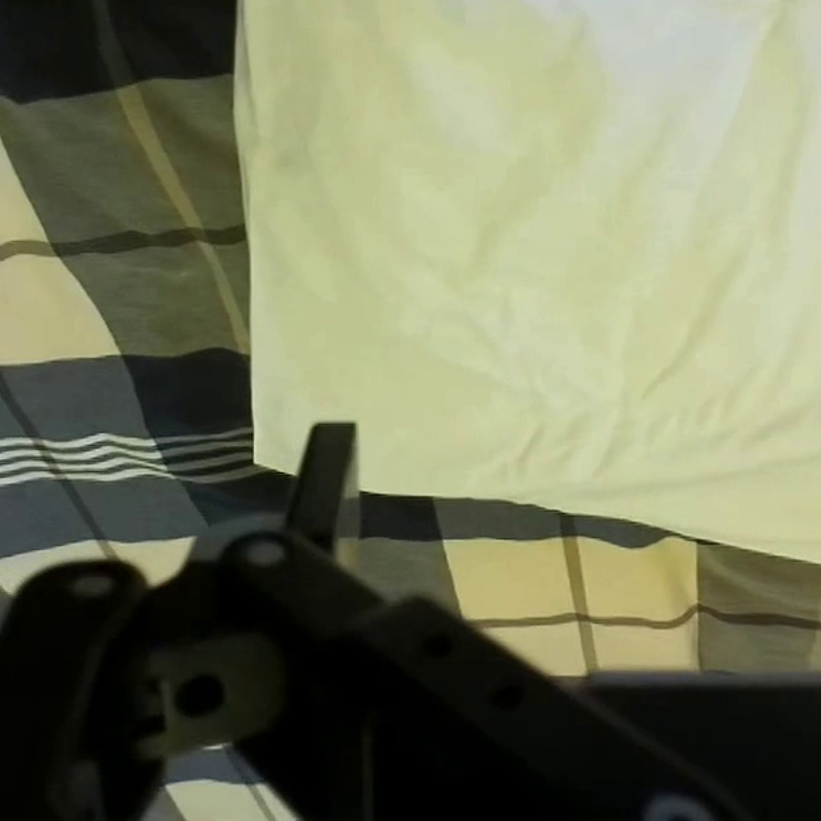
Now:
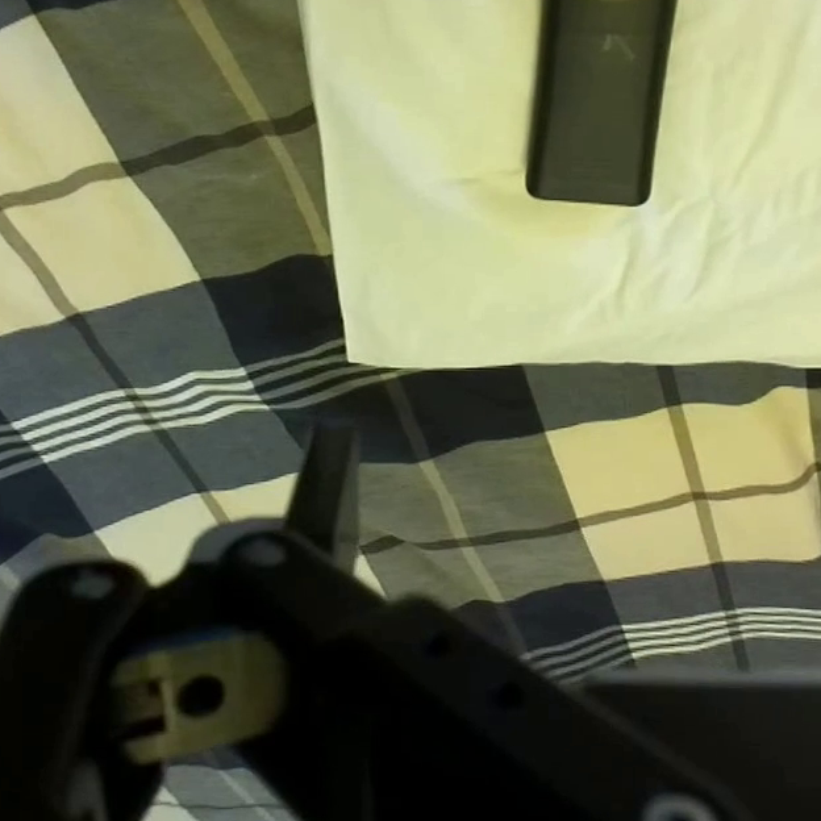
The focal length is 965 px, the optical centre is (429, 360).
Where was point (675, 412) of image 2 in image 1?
[569, 542]
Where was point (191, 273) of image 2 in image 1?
[112, 347]
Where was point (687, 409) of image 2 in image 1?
[580, 541]
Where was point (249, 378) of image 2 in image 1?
[157, 449]
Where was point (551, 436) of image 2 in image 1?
[448, 544]
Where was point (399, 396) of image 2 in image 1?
hidden
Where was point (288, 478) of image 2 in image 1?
[187, 541]
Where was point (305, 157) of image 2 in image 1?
[235, 266]
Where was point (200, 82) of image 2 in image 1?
[139, 186]
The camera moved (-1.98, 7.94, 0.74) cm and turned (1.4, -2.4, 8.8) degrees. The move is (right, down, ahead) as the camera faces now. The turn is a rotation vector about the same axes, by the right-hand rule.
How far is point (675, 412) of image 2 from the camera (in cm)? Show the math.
Same point in image 1: (569, 542)
Lens distortion: small
Without the rotation = (569, 542) rotated by (-1.4, 2.4, -8.8) degrees = (640, 541)
Disparity in y = 541 - 412 = 129 px
Pixels from centre = 541 - 360 = 181 px
Depth = (focal length · move down - pixels from centre · move ahead) / disparity = (965 · 7.94 - 181 · 0.74) / 129 = (7662.1 - 133.94) / 129 = 7528.16 / 129 = 58.4 cm
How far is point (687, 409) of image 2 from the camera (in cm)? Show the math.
Same point in image 1: (580, 541)
Lens distortion: small
Without the rotation = (580, 541) rotated by (-1.4, 2.4, -8.8) degrees = (651, 538)
Disparity in y = 538 - 409 = 129 px
Pixels from centre = 538 - 360 = 178 px
Depth = (focal length · move down - pixels from centre · move ahead) / disparity = (965 · 7.94 - 178 · 0.74) / 129 = (7662.1 - 131.72) / 129 = 7530.38 / 129 = 58.4 cm
